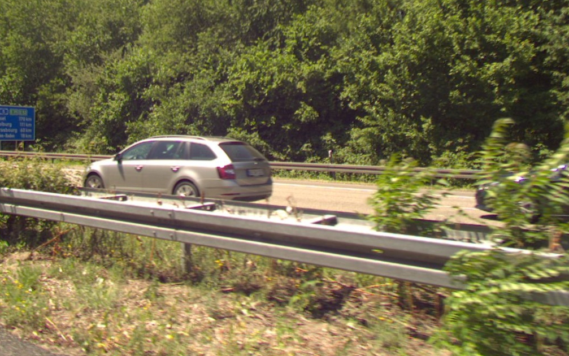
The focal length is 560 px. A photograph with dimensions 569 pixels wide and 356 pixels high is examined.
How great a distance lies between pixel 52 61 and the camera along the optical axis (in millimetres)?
45674

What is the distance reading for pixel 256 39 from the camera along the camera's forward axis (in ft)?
106

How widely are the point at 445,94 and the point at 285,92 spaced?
25.5 feet

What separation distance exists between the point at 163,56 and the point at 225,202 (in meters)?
31.1

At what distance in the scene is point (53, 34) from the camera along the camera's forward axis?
46.9 m

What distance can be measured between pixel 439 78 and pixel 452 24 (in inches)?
117

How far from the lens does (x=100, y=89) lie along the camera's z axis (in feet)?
127

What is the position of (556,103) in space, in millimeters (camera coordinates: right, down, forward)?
(10696, -2989, 24674)

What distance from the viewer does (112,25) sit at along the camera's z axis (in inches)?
1728

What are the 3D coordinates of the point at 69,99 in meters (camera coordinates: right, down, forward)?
(-17.93, -6.31, 44.86)

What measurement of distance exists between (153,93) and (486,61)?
18477mm

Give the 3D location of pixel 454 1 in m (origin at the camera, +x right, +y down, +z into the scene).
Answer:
(7.79, -8.01, 27.39)

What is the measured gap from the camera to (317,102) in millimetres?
29597

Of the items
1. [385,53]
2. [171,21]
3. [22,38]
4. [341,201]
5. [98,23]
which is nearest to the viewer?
[341,201]

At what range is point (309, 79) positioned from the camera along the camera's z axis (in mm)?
29017

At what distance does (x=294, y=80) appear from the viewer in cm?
3018

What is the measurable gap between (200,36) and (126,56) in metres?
10.3

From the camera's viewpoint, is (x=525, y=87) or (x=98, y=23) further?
(x=98, y=23)

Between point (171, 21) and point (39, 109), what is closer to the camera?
point (171, 21)

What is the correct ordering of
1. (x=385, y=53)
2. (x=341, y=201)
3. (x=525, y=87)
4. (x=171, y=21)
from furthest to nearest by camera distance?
(x=171, y=21) > (x=385, y=53) > (x=525, y=87) > (x=341, y=201)

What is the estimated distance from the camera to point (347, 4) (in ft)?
105

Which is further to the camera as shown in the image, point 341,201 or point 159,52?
point 159,52

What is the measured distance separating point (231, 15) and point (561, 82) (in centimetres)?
1927
